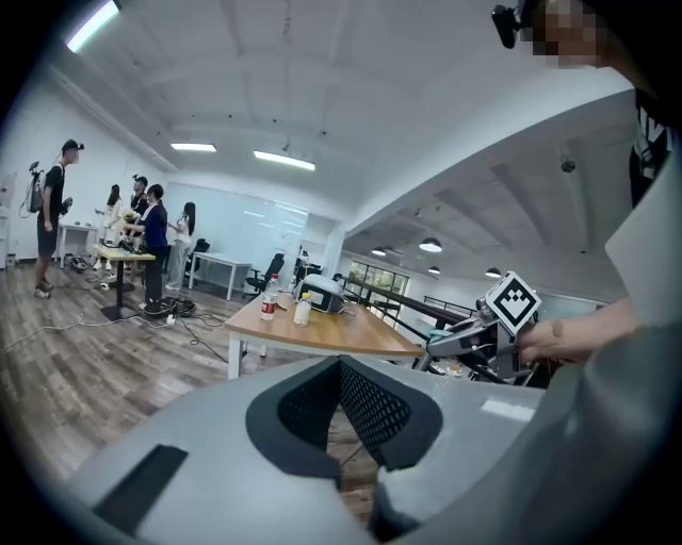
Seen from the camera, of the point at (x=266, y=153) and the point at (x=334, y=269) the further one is the point at (x=334, y=269).
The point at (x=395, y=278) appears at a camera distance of 7.87 m.
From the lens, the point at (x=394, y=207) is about 2.12 m away.
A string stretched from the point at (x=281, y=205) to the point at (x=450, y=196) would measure 4.33 m.
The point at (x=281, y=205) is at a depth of 3.86 m.
